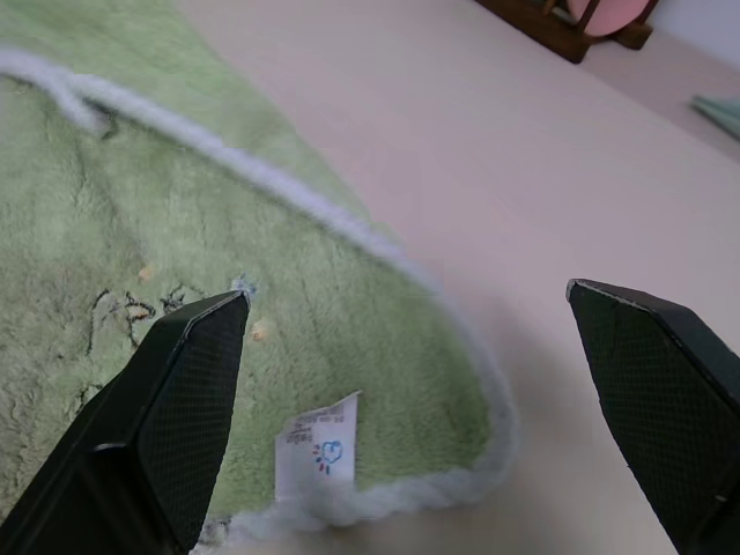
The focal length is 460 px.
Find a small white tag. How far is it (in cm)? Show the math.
Position in the image: (315, 445)
Edge pixels: (275, 446), (354, 446)
Apparent size = 354 - 275 = 79 px
Actual size ≈ 2.3 cm
Depth = focal length × actual size / apparent size = 460 × 2.3 / 79 = 13.4 cm
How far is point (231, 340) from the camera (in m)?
0.092
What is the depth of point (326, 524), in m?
0.125
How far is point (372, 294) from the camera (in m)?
0.176
